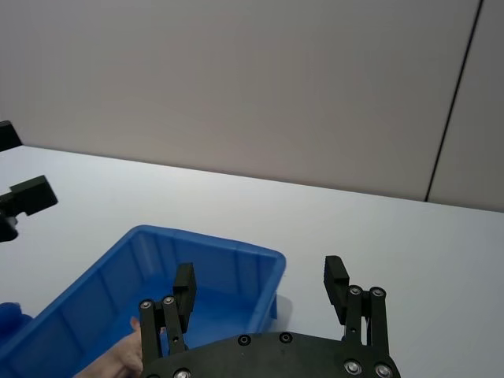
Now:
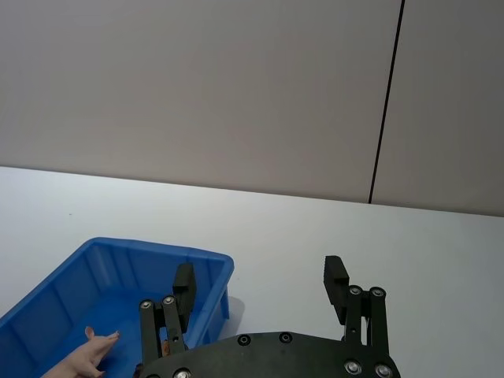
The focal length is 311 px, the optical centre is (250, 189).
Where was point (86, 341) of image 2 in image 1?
[131, 332]
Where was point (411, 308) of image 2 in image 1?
[484, 324]
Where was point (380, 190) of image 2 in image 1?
[439, 188]
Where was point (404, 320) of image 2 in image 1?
[476, 338]
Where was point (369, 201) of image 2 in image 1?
[426, 200]
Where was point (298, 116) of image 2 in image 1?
[353, 104]
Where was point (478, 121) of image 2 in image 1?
out of view
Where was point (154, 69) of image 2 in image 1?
[201, 53]
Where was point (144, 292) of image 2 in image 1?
hidden
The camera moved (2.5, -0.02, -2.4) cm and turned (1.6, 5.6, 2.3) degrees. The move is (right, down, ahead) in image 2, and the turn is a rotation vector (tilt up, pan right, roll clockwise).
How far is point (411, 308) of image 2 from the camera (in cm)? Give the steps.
In image 1: (484, 324)
Lens distortion: small
Without the rotation = (484, 324) rotated by (-1.6, -5.6, -2.3) degrees = (447, 317)
Parallax in x = 447 - 411 = 36 px
Pixels from centre = 447 - 250 = 197 px
Depth = (focal length * move right - pixels from centre * move ahead) / parallax = (311 * 2.5 - 197 * (-2.4)) / 36 = (777.5 - (-472.8)) / 36 = 1250.3 / 36 = 34.7 cm
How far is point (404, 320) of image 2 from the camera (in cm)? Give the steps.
In image 1: (476, 338)
Lens distortion: small
Without the rotation = (476, 338) rotated by (-1.6, -5.6, -2.3) degrees = (441, 331)
Parallax in x = 441 - 404 = 37 px
Pixels from centre = 441 - 250 = 191 px
Depth = (focal length * move right - pixels from centre * move ahead) / parallax = (311 * 2.5 - 191 * (-2.4)) / 37 = (777.5 - (-458.4)) / 37 = 1235.9 / 37 = 33.4 cm
